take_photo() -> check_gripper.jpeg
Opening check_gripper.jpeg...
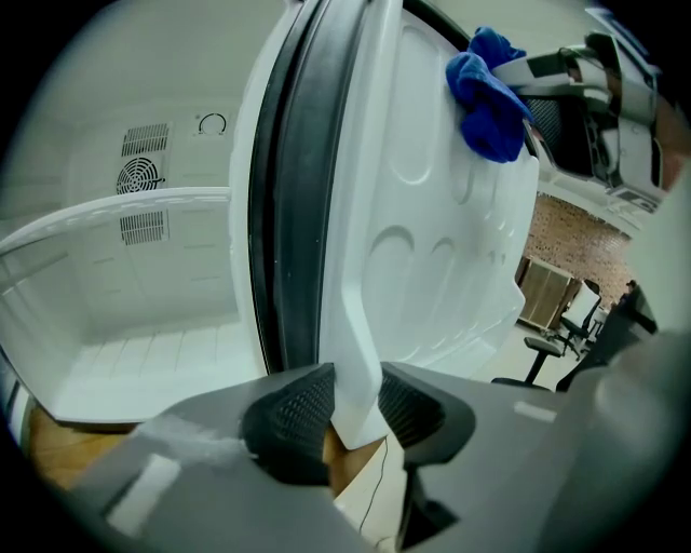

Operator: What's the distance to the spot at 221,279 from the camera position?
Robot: 26.3 cm.
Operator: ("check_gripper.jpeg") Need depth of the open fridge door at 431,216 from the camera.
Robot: 11.8 cm.
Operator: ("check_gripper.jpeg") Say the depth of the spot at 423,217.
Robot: 11.6 cm.
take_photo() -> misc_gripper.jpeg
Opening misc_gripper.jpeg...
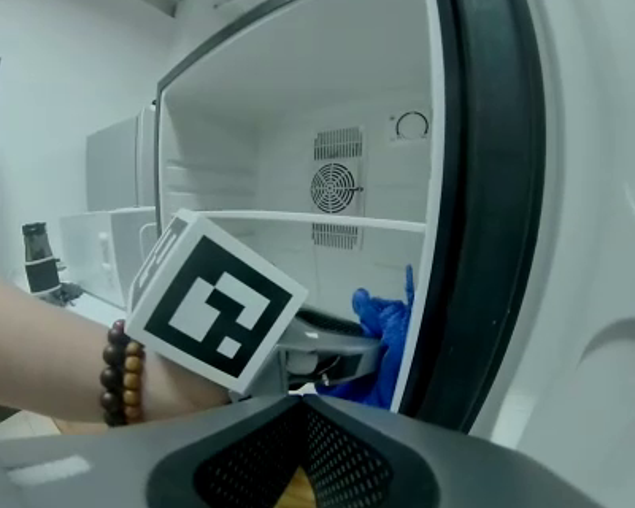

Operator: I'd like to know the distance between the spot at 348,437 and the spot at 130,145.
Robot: 144.4 cm.
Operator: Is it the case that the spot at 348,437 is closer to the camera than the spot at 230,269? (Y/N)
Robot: Y.
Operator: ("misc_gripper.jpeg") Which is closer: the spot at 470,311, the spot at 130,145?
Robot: The spot at 470,311.
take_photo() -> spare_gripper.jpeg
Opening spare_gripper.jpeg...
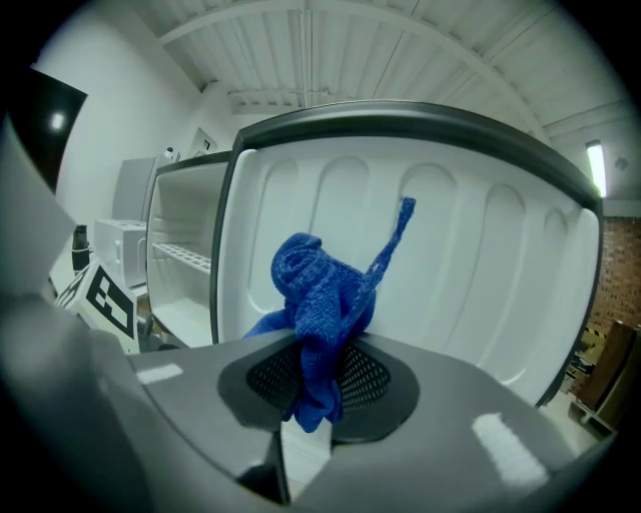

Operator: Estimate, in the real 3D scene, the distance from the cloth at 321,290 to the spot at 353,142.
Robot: 11.0 cm.
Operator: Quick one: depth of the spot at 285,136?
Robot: 11.6 cm.
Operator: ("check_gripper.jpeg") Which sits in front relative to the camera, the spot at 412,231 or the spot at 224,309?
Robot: The spot at 412,231.
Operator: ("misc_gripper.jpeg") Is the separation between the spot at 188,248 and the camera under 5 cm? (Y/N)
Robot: N.
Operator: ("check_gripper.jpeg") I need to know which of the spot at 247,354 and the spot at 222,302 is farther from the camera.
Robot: The spot at 222,302.
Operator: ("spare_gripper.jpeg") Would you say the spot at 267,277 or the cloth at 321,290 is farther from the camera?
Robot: The spot at 267,277.
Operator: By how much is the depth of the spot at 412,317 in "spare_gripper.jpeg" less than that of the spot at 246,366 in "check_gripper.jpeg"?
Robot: 9.0 cm.
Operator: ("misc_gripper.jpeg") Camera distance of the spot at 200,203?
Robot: 38.2 cm.
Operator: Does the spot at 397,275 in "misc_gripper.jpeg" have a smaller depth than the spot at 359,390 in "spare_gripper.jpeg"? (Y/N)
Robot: N.
